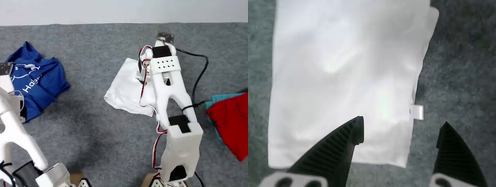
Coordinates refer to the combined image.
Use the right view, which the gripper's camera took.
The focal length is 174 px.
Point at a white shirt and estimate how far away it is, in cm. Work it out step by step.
Pixel: (345, 78)
Endpoints: (272, 83), (417, 83)
Apparent span = 417 − 272 = 145 px
Physical span ≈ 15.8 cm
Distance from the camera = focal length × physical span ÷ apparent span = 174 × 15.8 ÷ 145 = 19.0 cm
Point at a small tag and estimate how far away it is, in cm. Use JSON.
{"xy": [416, 112], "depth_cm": 18.7}
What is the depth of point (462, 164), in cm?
8.4
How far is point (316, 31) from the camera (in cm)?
17.5
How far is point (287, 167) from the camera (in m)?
0.23
